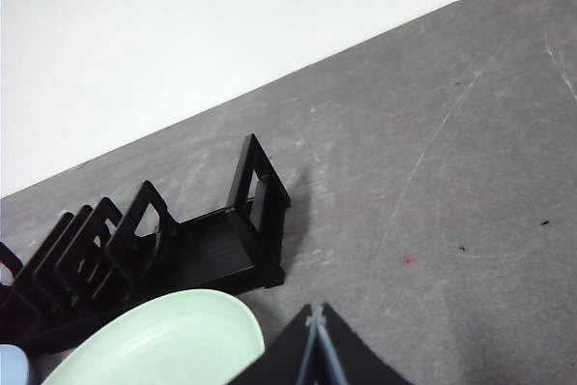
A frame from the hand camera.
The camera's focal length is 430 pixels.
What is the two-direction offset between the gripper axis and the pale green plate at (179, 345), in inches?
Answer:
4.0 inches left, 4.9 inches down
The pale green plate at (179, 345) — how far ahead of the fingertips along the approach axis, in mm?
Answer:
approx. 158 millimeters
